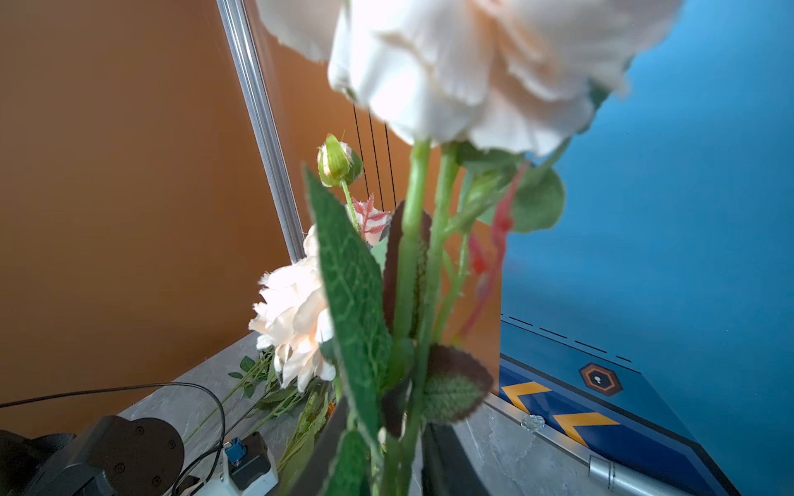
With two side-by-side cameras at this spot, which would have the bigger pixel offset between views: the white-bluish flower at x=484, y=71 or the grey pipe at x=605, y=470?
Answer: The white-bluish flower.
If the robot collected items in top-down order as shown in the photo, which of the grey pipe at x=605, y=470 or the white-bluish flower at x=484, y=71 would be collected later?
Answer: The grey pipe.
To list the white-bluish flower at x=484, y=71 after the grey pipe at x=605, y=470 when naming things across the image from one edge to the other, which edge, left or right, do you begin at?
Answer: Right.
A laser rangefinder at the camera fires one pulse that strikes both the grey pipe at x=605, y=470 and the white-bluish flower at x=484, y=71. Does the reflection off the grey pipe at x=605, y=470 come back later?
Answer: Yes.
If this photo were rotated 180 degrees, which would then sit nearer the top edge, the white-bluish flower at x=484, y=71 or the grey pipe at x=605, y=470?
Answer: The grey pipe.
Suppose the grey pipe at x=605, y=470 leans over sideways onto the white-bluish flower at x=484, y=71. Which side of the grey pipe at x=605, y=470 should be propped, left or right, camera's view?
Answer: Left.
